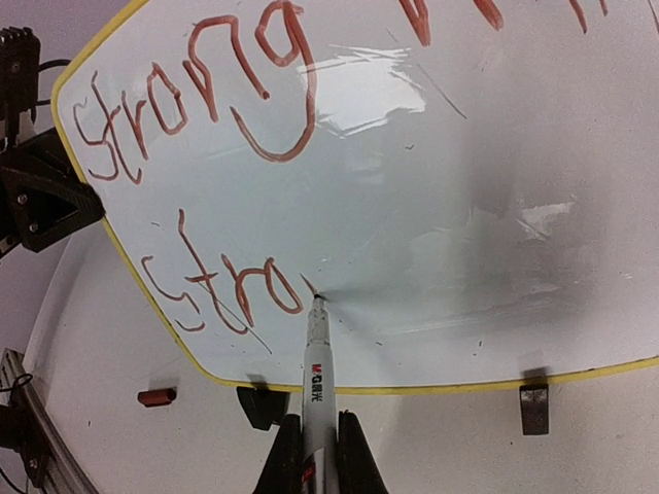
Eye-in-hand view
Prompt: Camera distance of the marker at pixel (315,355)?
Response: 11.2 cm

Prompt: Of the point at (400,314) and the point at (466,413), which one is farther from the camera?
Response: the point at (466,413)

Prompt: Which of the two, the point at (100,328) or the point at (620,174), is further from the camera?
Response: the point at (100,328)

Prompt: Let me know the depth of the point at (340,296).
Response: 14.7 cm

